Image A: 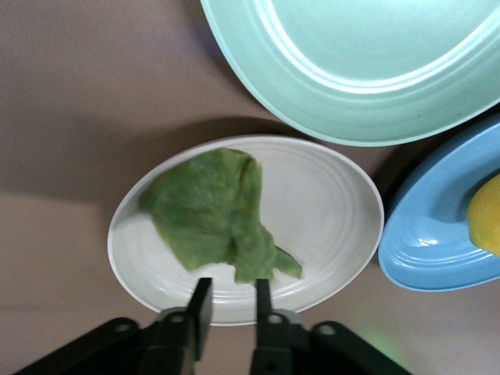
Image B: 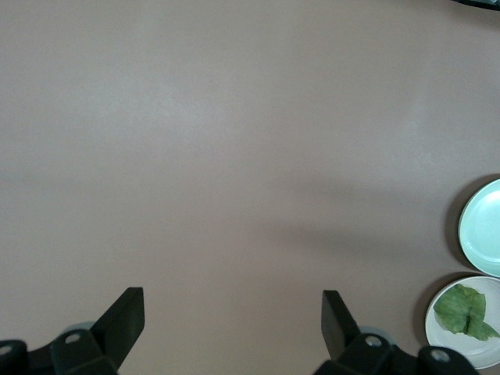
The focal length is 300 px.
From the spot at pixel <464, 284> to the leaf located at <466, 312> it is 0.053 m.
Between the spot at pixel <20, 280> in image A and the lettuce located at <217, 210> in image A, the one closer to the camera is the lettuce located at <217, 210> in image A.
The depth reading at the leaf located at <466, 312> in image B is 0.591 m.
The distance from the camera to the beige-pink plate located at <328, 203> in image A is 0.222 m.
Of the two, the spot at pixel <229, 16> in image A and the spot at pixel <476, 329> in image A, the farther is the spot at pixel <476, 329> in image A.
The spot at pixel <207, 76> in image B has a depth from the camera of 0.555 m.
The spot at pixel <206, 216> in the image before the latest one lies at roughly 0.199 m from the camera.
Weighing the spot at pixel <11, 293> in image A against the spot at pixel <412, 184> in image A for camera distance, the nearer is the spot at pixel <412, 184> in image A.
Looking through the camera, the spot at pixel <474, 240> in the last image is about 0.583 m away.
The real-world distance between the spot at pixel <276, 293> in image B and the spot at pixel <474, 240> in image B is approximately 0.399 m.
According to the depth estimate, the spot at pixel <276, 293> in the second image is 0.613 m from the camera.
